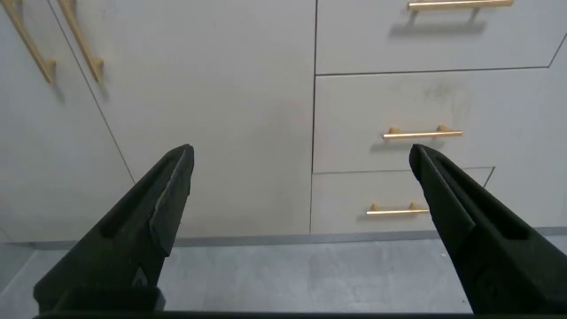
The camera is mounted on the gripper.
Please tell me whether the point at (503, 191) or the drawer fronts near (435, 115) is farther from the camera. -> point at (503, 191)
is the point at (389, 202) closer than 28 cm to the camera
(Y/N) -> N
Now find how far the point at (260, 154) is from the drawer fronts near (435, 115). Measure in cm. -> 32.8
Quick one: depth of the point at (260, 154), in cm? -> 56.9
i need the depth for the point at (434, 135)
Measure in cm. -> 52.8
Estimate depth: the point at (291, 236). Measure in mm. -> 782
